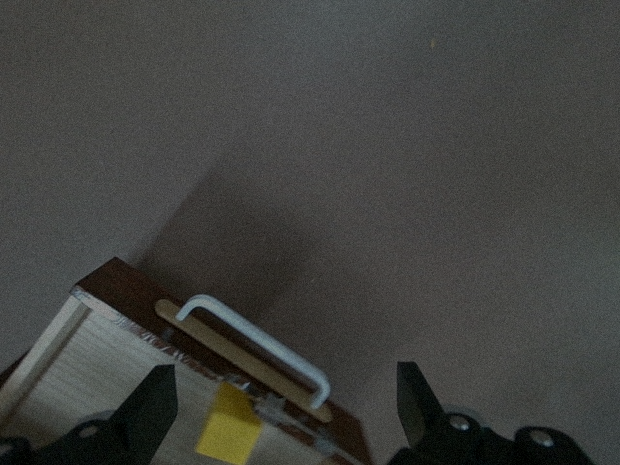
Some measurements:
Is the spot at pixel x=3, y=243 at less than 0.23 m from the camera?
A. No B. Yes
A.

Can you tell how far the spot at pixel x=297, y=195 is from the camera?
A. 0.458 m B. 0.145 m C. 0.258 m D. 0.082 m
A.

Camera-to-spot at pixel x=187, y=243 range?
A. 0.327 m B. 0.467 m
B.

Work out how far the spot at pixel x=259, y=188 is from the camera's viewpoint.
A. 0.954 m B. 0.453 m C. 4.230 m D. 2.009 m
B.

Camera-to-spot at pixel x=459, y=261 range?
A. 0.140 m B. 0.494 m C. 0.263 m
B.

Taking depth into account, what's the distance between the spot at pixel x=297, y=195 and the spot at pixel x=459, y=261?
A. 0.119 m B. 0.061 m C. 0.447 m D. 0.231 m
D.

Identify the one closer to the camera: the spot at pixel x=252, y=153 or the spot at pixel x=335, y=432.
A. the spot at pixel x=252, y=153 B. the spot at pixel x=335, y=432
B.

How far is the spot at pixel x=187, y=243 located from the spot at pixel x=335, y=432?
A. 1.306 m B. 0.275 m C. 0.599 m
B.

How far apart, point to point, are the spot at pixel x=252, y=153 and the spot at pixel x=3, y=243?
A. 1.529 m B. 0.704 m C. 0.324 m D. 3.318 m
C.

